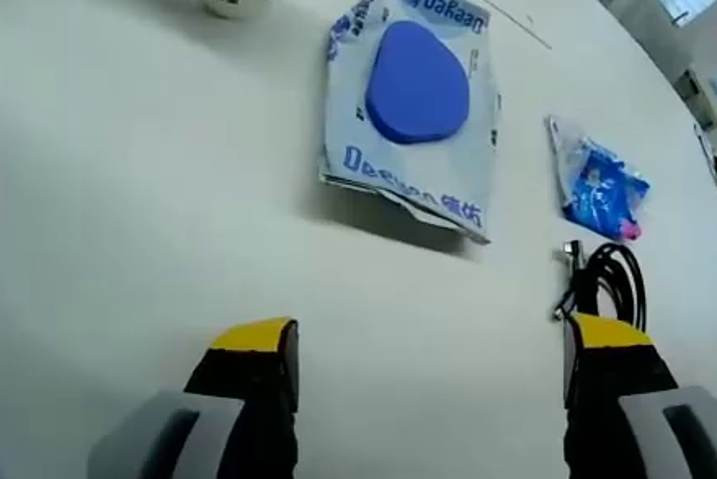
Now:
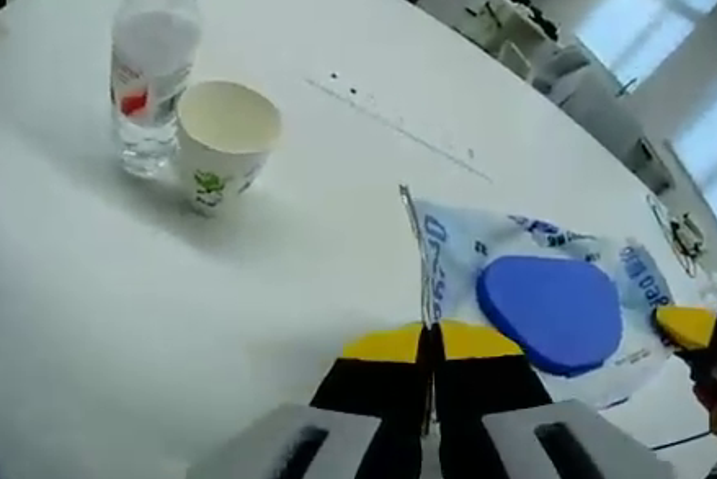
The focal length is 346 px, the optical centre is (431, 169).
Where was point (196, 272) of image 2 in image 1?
[200, 73]
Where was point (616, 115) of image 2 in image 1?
[665, 44]
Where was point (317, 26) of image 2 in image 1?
out of view
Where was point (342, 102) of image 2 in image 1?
out of view
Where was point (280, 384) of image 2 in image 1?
[283, 215]
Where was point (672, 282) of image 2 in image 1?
[715, 213]
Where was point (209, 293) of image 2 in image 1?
[211, 95]
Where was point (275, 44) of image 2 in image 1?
out of view
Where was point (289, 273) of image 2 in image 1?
[318, 82]
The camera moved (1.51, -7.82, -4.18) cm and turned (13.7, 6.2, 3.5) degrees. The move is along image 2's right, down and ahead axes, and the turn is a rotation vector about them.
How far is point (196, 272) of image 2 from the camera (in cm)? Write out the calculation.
In image 1: (200, 73)
Lens distortion: too large to triangulate
Estimated depth ≈ 18.7 cm
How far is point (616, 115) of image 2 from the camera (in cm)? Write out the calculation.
In image 1: (665, 44)
Lens distortion: too large to triangulate
Estimated depth ≈ 142.5 cm
